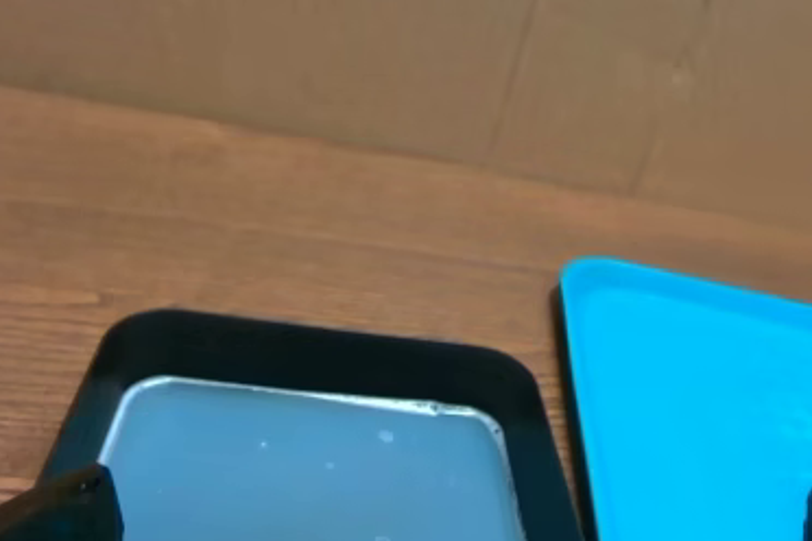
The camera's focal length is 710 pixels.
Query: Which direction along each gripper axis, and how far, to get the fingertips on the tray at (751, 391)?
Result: 17.7 cm to the right; 19.7 cm down; 28.4 cm forward
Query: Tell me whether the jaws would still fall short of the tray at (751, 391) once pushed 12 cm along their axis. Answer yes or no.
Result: Yes
